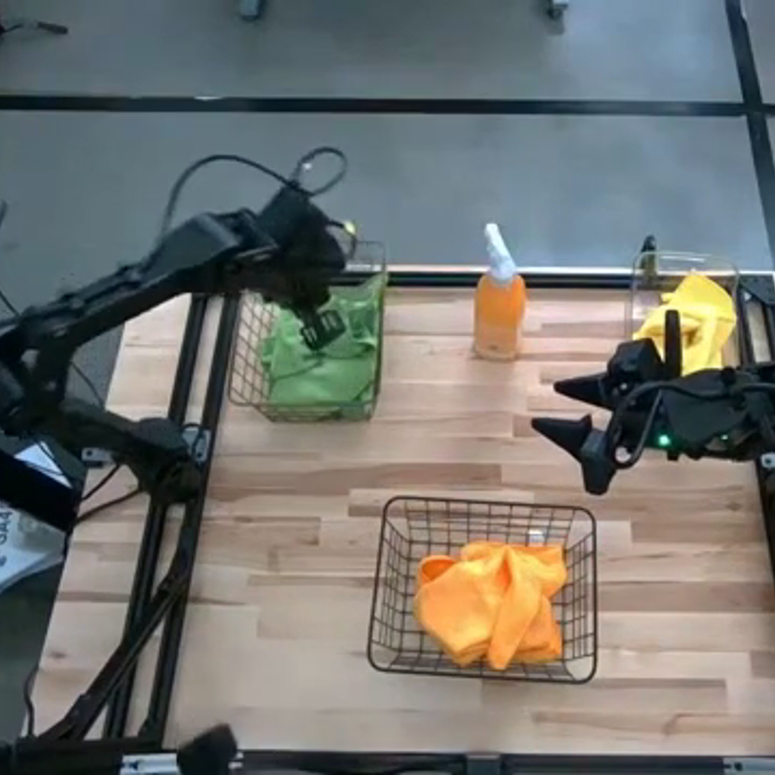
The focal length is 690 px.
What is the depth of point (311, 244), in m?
0.875
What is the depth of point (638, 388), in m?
0.605
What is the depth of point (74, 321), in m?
0.664
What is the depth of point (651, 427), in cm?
64.6
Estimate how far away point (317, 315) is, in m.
0.889
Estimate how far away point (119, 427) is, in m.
0.824
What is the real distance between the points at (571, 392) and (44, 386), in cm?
52.9
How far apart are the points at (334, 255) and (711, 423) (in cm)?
52.5
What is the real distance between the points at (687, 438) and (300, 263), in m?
0.519
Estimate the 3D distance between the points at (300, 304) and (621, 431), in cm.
47.3
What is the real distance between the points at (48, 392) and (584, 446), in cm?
52.0
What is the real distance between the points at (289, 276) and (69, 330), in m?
0.260
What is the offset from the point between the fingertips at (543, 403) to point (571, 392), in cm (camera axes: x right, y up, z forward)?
3.2, 1.1, 1.4
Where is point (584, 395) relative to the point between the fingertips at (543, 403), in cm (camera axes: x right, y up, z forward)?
4.5, 0.9, 1.0
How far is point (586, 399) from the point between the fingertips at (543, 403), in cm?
5.0
